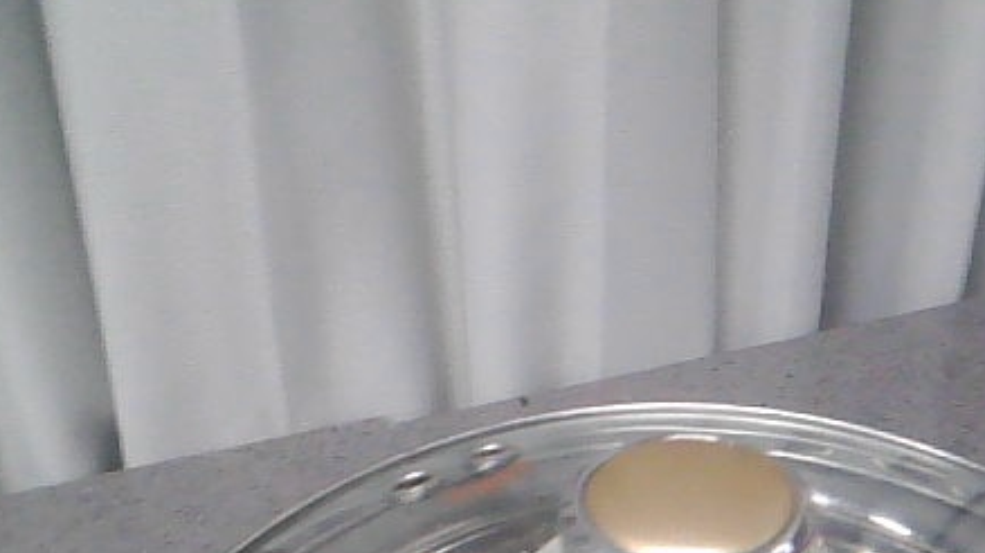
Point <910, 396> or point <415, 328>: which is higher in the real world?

point <415, 328>

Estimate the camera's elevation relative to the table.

30.9 cm

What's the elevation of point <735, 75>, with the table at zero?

15.4 cm

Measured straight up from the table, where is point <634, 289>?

5.0 cm

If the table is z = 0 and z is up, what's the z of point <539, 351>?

1.8 cm

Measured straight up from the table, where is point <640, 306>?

3.9 cm

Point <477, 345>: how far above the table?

2.5 cm

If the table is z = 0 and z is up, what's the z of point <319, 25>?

20.0 cm

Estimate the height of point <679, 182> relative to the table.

10.8 cm

